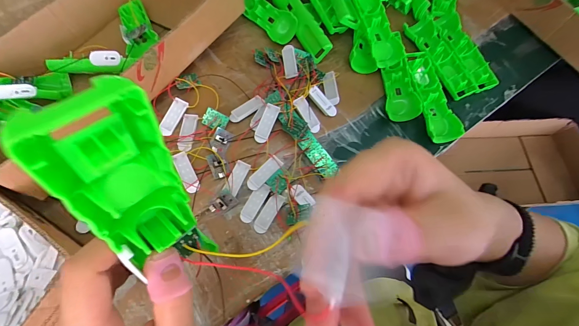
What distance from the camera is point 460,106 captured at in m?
0.486

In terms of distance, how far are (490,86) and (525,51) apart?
0.440ft

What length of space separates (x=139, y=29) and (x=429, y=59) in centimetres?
46.1

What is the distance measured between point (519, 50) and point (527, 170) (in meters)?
0.466

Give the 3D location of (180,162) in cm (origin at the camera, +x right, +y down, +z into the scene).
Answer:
(-14.9, -0.1, 39.8)

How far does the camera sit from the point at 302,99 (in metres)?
0.441

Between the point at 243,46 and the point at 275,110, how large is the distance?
15.7 centimetres

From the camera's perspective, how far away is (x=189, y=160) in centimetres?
40.8

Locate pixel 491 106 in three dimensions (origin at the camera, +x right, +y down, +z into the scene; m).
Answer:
(0.335, -0.093, 0.481)

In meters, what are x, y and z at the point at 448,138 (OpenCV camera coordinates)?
(0.244, -0.038, 0.444)

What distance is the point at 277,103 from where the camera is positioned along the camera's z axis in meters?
0.431

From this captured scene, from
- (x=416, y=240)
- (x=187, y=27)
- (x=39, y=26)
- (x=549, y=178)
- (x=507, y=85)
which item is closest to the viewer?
(x=416, y=240)

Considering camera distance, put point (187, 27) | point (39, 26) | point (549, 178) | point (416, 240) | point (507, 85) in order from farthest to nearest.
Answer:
point (549, 178)
point (507, 85)
point (39, 26)
point (187, 27)
point (416, 240)

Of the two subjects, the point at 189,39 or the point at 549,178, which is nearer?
the point at 189,39

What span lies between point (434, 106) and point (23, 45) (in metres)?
0.634

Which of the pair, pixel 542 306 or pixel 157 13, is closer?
pixel 542 306

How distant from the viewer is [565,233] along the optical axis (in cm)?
25.4

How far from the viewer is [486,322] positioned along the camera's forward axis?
268 mm

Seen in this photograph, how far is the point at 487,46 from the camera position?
53.3 cm

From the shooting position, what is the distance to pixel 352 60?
1.542ft

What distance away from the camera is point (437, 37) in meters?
0.506

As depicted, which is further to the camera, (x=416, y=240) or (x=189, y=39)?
(x=189, y=39)

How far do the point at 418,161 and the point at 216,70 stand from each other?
1.343ft
